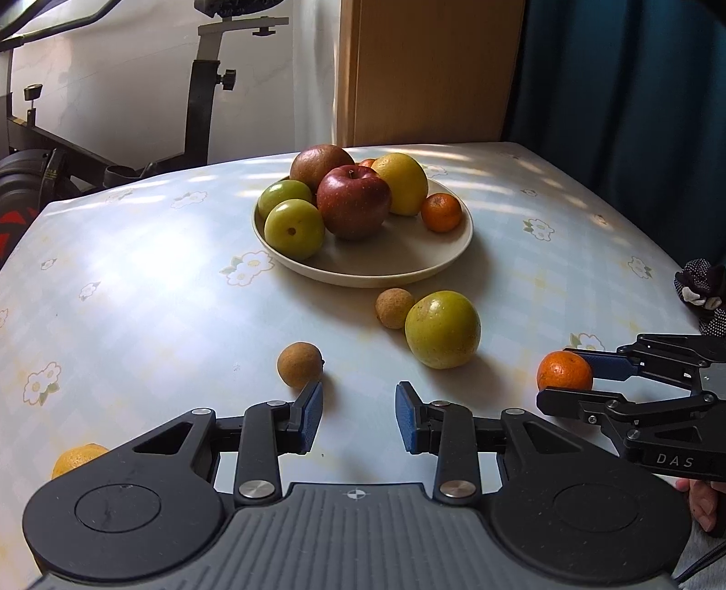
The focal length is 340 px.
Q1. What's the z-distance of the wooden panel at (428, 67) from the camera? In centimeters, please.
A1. Close to 45.7 centimeters.

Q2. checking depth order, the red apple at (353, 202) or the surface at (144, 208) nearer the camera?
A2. The red apple at (353, 202).

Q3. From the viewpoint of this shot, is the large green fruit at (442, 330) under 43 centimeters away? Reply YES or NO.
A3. YES

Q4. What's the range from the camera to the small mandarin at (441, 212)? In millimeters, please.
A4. Around 296 millimeters.

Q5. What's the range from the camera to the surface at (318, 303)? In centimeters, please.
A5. Roughly 24.8 centimeters from the viewpoint.

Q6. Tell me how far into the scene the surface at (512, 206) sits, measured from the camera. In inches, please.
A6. Somewhere near 14.9 inches.

